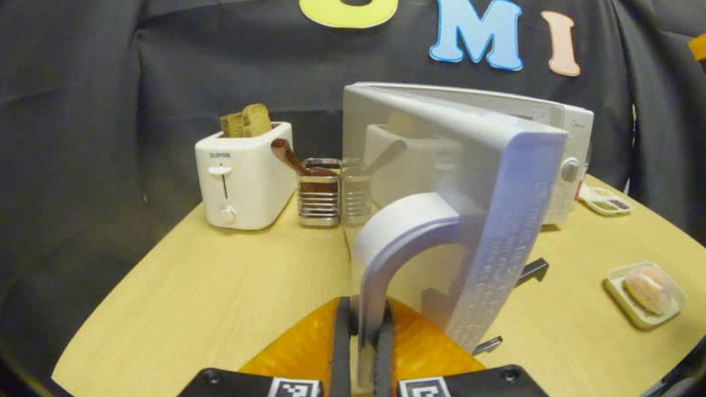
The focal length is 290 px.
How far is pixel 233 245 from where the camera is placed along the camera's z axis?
44.1 cm

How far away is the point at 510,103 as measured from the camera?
0.387 m

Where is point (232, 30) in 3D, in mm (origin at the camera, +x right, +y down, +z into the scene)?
(-369, -558, 655)

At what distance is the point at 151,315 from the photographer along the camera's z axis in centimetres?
26.3

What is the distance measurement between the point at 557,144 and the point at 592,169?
134.2 cm

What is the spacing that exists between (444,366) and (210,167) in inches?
17.59

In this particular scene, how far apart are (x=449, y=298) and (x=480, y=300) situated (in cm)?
1.4

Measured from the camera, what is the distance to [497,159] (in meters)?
0.073

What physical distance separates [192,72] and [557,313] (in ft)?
3.425

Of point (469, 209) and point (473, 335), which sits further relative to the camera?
point (473, 335)

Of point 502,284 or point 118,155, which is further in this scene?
point 118,155

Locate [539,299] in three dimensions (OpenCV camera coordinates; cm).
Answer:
(25.6, 16.7, 31.3)

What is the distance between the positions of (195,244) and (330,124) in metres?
0.570

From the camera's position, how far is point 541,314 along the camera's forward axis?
0.285 metres

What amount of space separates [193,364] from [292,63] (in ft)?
2.735

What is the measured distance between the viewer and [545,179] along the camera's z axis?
0.253 feet

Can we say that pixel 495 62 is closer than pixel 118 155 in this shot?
No

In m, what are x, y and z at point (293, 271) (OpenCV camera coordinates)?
(-0.086, 0.119, 0.391)

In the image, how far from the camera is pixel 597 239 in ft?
1.436

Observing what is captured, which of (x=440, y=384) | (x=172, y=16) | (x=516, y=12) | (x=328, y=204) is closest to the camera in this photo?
(x=440, y=384)

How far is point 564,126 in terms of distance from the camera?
38.5 cm

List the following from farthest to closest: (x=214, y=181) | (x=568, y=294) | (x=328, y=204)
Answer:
(x=328, y=204)
(x=214, y=181)
(x=568, y=294)

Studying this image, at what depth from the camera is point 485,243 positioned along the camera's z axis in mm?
85
